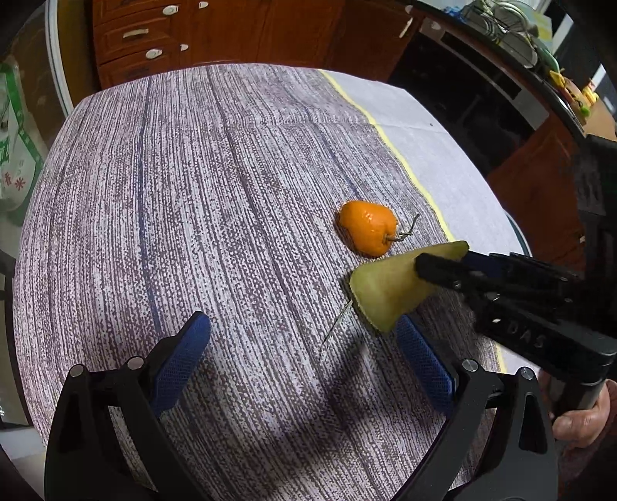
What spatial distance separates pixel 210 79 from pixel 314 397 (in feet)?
1.081

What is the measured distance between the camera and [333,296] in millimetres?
143

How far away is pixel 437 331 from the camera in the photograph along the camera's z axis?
6.00 inches

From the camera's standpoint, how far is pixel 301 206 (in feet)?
0.546

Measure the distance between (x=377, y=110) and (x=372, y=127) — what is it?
0.197 ft

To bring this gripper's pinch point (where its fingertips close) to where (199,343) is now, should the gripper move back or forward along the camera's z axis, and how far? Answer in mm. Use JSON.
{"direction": "back", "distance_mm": 34}

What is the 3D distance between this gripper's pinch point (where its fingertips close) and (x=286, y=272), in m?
0.026

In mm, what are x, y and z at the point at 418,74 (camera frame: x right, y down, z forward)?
(469, -701, 665)

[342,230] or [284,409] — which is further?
[342,230]

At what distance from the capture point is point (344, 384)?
121mm

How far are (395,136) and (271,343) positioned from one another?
0.874 ft

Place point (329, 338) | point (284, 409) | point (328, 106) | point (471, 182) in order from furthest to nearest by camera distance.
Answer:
point (471, 182) → point (328, 106) → point (329, 338) → point (284, 409)

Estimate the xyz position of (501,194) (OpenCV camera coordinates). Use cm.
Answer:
(67.0, -18.9, 56.8)

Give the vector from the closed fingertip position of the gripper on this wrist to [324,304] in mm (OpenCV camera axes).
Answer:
(14, -2, 9)

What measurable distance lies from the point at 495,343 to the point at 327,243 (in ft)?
0.663

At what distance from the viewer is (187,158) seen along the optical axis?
15.9 centimetres

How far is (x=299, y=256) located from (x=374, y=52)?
1.177 meters

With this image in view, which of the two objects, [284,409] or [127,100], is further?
[127,100]

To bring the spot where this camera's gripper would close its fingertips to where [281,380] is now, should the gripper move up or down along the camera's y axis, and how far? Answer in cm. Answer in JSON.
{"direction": "down", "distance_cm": 3.6}

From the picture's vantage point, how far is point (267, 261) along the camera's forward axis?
14.2 cm

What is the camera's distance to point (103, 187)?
0.129m

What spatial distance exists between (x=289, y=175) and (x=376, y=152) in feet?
0.362

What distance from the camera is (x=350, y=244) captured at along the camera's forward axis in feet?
0.536

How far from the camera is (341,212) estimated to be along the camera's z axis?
0.159 m

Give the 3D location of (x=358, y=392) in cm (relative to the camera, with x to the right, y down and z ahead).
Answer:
(3.4, 8.5, 12.1)

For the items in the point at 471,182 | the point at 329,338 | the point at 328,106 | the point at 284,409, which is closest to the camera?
the point at 284,409
